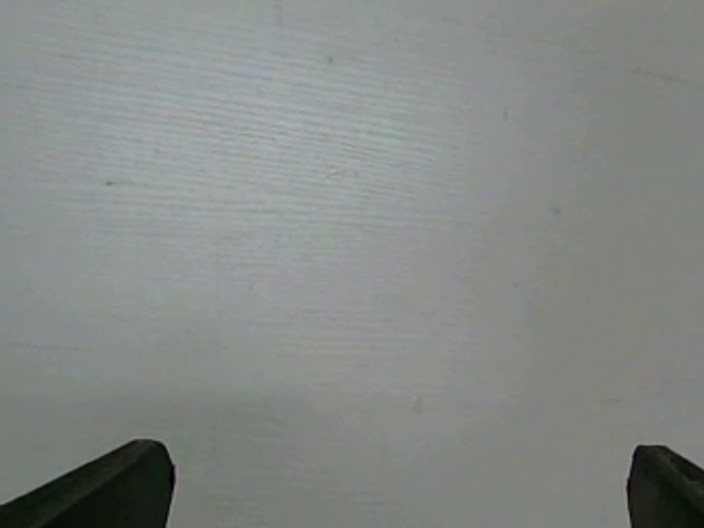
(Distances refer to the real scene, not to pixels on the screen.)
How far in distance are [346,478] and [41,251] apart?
0.547ft

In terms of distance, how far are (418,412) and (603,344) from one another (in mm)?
104

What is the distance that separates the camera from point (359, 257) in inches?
15.58

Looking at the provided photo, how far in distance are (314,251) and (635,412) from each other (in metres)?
0.18

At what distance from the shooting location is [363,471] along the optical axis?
385 mm

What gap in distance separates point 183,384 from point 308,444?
0.205 ft

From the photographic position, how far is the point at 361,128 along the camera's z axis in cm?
40.3

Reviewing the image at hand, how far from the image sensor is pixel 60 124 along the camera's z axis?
37.6 cm

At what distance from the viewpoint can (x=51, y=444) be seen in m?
0.36

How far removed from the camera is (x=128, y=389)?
0.37m

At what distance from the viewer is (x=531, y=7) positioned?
0.43 m

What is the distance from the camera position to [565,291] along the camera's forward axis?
41.6 cm

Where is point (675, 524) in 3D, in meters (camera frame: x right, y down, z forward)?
(0.047, 0.038, 0.115)

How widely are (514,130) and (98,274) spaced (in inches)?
8.20

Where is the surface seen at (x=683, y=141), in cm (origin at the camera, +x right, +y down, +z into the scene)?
(17.7, -6.5, 43.9)

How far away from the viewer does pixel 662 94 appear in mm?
439

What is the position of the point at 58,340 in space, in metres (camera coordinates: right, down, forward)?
(-0.125, 0.033, 0.366)
